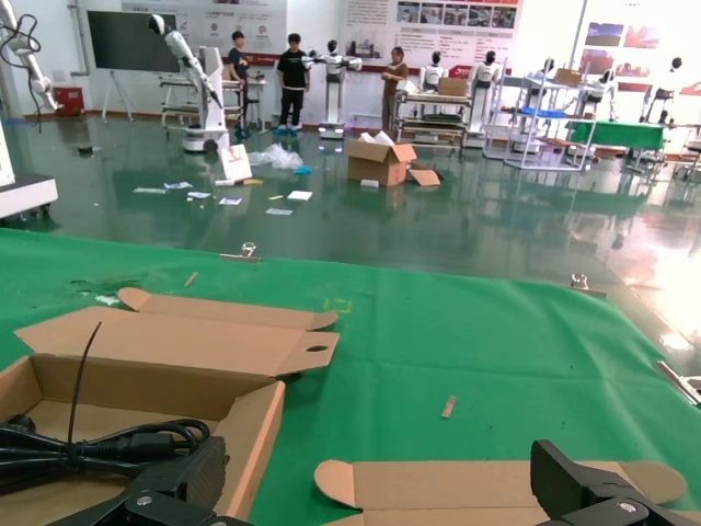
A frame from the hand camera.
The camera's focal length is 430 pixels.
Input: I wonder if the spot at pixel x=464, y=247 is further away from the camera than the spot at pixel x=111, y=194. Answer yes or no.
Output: no
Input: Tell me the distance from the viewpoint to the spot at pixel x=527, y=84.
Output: The depth is 4.88 metres.
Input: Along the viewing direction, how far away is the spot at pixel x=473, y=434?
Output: It's roughly 0.42 metres from the lens.
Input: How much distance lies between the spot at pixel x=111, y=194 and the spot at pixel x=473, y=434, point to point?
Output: It's about 3.69 metres.
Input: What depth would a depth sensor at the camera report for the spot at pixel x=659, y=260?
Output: About 2.89 metres.
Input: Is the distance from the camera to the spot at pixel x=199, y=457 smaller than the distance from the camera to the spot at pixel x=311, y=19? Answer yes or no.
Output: yes
